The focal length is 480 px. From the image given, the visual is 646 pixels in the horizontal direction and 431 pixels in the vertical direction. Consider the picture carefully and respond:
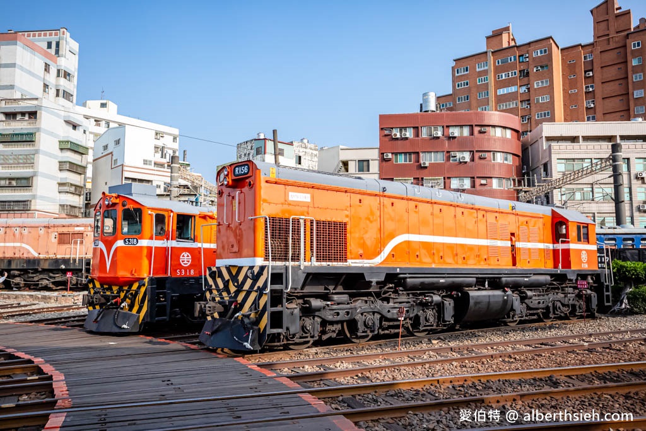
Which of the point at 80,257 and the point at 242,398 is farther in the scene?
the point at 80,257

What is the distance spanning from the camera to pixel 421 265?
10.6 m

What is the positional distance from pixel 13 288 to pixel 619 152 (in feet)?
113

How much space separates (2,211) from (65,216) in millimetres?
6260

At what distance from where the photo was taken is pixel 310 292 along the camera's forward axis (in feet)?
29.0

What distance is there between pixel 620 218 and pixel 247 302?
2711 cm

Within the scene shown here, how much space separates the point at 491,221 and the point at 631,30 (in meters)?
61.0

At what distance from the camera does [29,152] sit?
47.9 m

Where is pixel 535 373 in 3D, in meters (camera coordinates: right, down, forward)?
(3.14, 2.33, 7.05)

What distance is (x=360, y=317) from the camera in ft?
30.6

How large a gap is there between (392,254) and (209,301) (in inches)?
154

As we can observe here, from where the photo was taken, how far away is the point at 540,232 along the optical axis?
13883 mm

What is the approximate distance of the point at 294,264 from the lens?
8664 mm

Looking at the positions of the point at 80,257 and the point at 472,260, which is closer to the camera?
the point at 472,260

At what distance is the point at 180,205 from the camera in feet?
40.0

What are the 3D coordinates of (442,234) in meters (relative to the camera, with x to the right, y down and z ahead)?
(2.82, 0.45, 11.26)

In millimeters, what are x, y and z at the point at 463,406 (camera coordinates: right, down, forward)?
(1649, 2228, 5570)

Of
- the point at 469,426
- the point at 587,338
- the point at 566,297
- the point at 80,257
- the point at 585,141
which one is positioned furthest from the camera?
the point at 585,141

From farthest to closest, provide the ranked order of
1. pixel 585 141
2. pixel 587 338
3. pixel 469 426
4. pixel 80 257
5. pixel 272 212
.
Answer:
pixel 585 141
pixel 80 257
pixel 587 338
pixel 272 212
pixel 469 426

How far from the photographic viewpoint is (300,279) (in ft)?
27.8

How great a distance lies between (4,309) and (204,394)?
15109mm

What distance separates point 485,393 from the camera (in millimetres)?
6172
